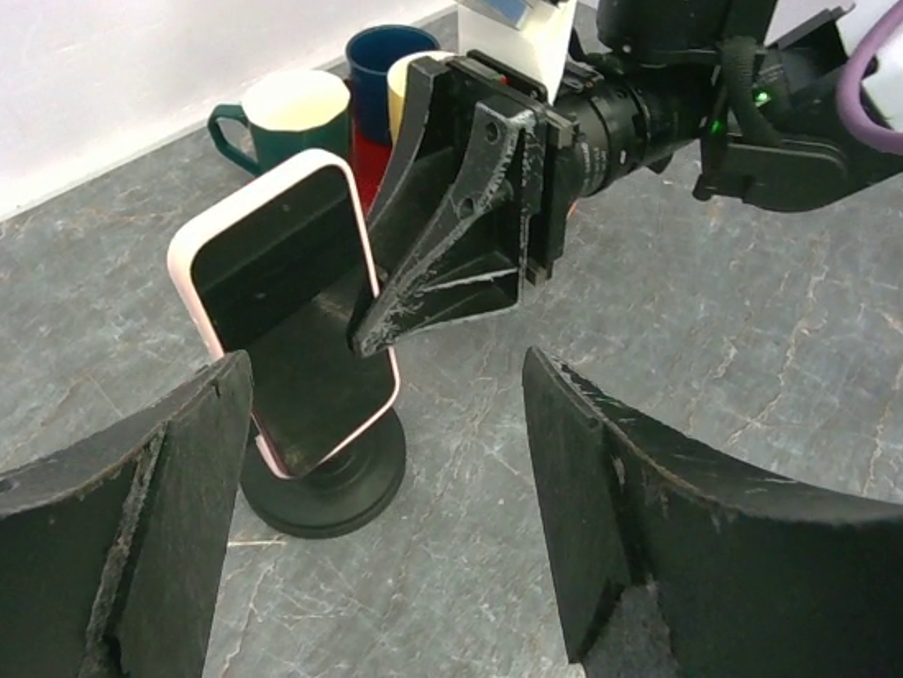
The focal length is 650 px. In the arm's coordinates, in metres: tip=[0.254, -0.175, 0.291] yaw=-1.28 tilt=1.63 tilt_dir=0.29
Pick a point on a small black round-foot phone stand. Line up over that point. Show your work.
Small black round-foot phone stand: at (325, 504)
Going straight down, the gripper lands at: (411, 661)
Error right in the picture: about -0.050 m
Error up in the picture: about 0.083 m
Picture right, in the arm's axes = (cos(yaw), sin(yaw)) = (cos(-1.28), sin(-1.28)) = (0.287, -0.958)
Picture up, in the arm's axes = (-sin(yaw), cos(yaw)) = (0.958, 0.287)
Move = error right * picture right + error up * picture up = -0.050 * (0.287, -0.958) + 0.083 * (0.958, 0.287) = (0.065, 0.072) m
Goal = tip + move = (0.254, -0.175) + (0.065, 0.072) = (0.319, -0.103) m
Length of the move = sqrt(0.065^2 + 0.072^2) = 0.097 m
Lined up before the move (within 0.02 m)? 0.097 >= 0.02, so no
